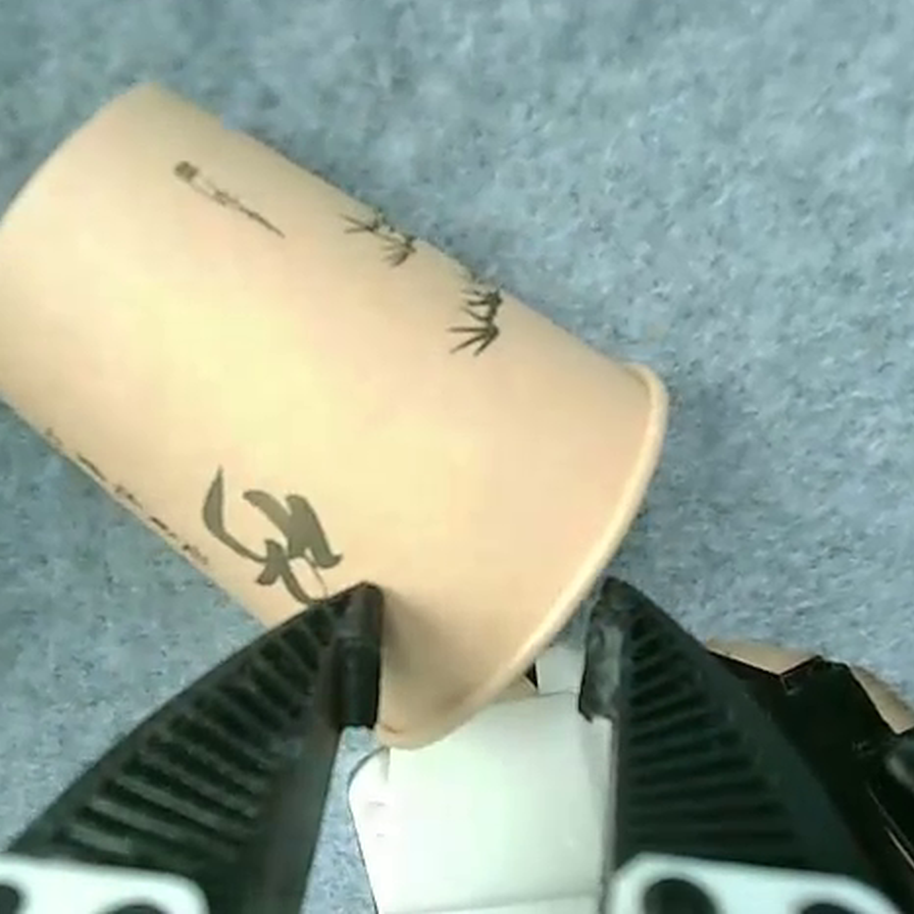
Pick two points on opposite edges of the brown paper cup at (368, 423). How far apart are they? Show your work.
Real size ≈ 10.0 cm
Edge pixels: (60, 149), (574, 607)
Size in pixels = √((574 − 60)² + (607 − 149)²) = 688 px
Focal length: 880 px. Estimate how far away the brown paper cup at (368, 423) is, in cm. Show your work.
Distance from the camera = focal length × real size / size in pixels = 880 × 10.0 / 688 = 12.8 cm
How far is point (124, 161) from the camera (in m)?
0.13
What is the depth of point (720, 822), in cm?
8.3
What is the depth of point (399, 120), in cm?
15.0
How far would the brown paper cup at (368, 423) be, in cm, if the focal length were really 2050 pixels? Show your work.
Distance from the camera = focal length × real size / size in pixels = 2050 × 10.0 / 688 = 29.8 cm
